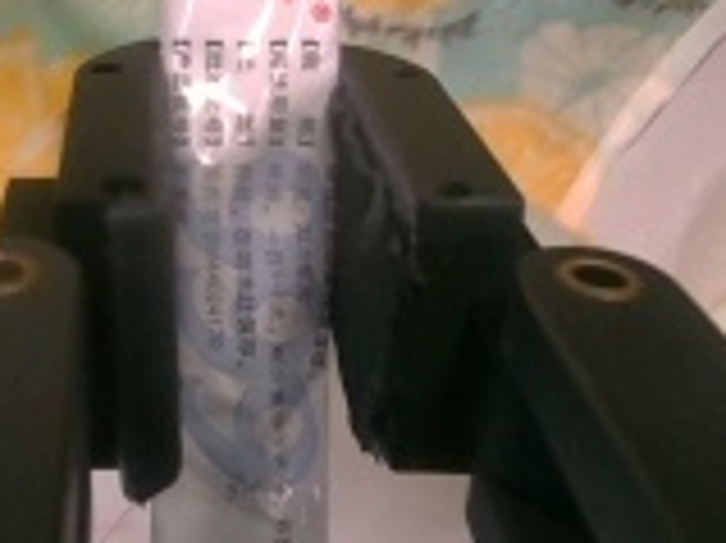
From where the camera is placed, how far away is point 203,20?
8.9 cm

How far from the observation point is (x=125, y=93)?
0.10 meters

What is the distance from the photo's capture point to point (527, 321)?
0.08 m

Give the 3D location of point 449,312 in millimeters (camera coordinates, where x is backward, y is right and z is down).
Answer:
(-86, 7, 3)

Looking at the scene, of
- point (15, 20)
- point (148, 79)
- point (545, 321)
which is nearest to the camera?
point (545, 321)

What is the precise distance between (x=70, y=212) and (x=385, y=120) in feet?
0.10

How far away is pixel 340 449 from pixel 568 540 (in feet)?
0.49

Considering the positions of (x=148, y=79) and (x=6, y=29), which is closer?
(x=148, y=79)

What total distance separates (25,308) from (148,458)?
2.2 cm

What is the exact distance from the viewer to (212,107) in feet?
0.30

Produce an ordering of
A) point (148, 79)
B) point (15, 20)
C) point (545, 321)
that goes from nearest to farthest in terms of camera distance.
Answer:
point (545, 321), point (148, 79), point (15, 20)

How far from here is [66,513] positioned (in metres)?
0.06

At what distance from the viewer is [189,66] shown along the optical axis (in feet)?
0.30

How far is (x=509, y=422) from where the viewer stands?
0.286ft

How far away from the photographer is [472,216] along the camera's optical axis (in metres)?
0.08

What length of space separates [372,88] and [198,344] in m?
0.03

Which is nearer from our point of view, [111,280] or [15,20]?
[111,280]

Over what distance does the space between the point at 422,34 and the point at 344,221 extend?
175 mm

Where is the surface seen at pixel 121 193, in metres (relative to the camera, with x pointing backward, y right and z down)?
(-0.083, -0.021, -0.007)

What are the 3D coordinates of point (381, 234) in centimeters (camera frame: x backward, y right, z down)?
(-9.0, 0.1, -0.3)

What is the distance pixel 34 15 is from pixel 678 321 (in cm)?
15.0

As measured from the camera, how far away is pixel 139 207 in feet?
0.27
